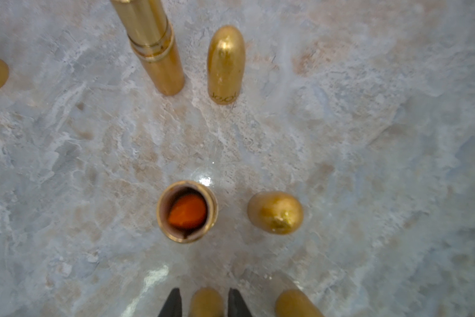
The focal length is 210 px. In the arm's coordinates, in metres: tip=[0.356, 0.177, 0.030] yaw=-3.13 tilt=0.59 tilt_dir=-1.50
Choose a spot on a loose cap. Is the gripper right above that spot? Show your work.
Loose cap: pixel (274, 212)
Going straight down, the gripper lands at: (210, 285)
Gap right in the picture ≈ 0.026 m
Gap up in the picture ≈ 0.038 m
Picture right, in the arm's axes = (cos(yaw), sin(yaw)) = (cos(-3.13), sin(-3.13)) = (-1.000, -0.012)
Picture up, in the arm's axes = (-sin(yaw), cos(yaw)) = (0.012, -1.000)
Move = gap right × picture right + gap up × picture up = 0.026 × (-1.000, -0.012) + 0.038 × (0.012, -1.000) = (-0.026, -0.038) m
Goal = tip + move = (0.356, 0.177) + (-0.026, -0.038) = (0.330, 0.139) m
Length of the move = √((-0.026)² + (-0.038)²) = 0.046 m
Lined up (within 0.02 m)? 0.046 ≥ 0.02, so no
